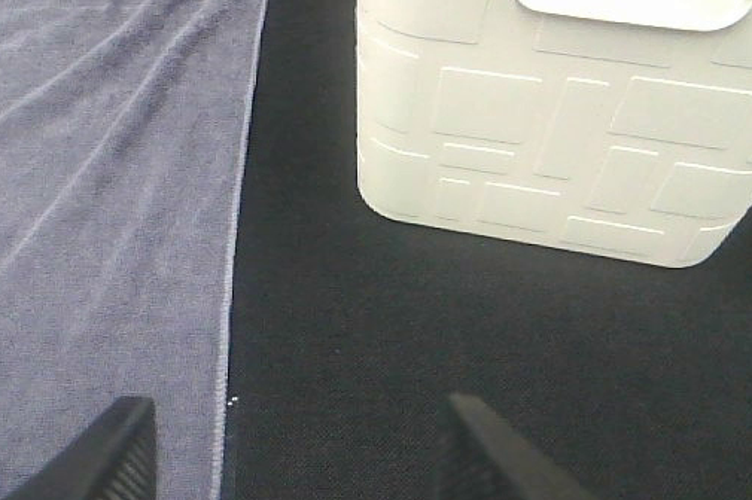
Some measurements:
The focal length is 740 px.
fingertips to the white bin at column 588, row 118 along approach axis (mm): 258
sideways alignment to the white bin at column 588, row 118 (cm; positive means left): -14.8
